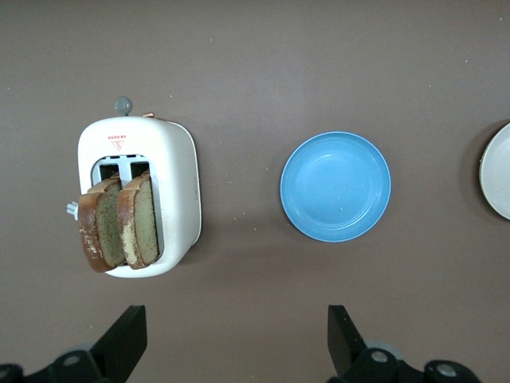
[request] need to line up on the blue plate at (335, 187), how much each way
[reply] Right by 15.3 cm, up by 4.1 cm
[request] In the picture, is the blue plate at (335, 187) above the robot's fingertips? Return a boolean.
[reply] True
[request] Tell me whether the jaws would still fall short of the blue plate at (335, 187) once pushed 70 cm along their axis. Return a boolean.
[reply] False
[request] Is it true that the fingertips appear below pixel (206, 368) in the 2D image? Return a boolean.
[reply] False
